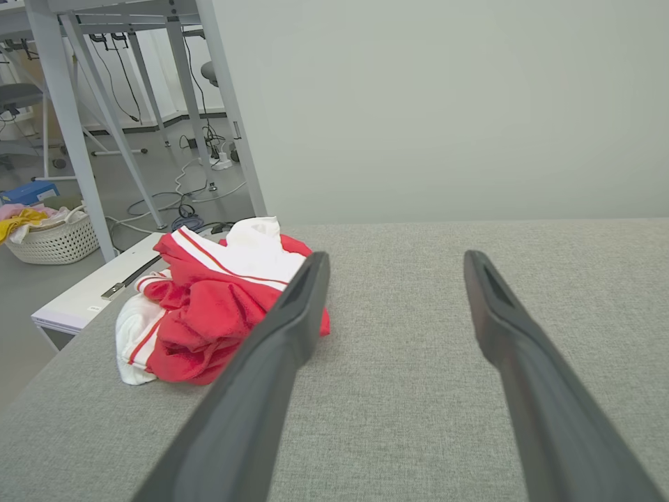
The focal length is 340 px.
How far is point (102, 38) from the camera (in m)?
1.762
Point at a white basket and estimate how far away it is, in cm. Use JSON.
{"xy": [51, 236], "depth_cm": 101.6}
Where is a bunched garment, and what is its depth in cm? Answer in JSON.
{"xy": [215, 307], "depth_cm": 24.8}
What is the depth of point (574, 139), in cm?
61.4
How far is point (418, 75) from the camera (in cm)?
58.1
